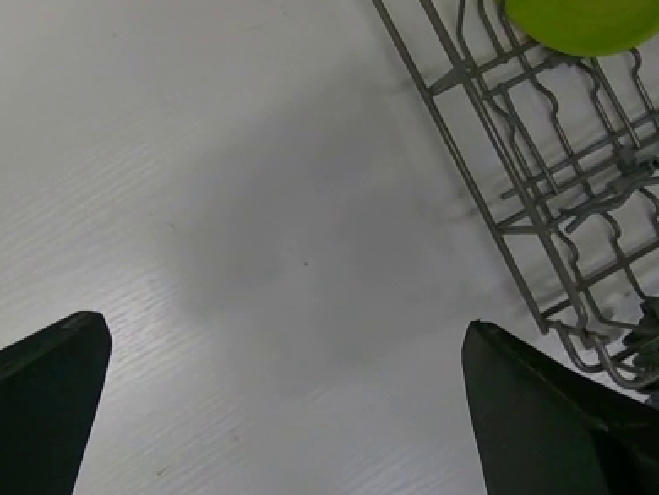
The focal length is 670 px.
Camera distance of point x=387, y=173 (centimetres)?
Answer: 38.4 cm from the camera.
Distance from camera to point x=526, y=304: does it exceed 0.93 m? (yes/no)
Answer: No
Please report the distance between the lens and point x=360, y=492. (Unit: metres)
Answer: About 0.386 m from the camera.
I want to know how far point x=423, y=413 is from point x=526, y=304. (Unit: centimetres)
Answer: Estimated: 8.9 cm.
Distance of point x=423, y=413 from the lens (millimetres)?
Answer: 391 mm, roughly.
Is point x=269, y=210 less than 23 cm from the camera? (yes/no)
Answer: No
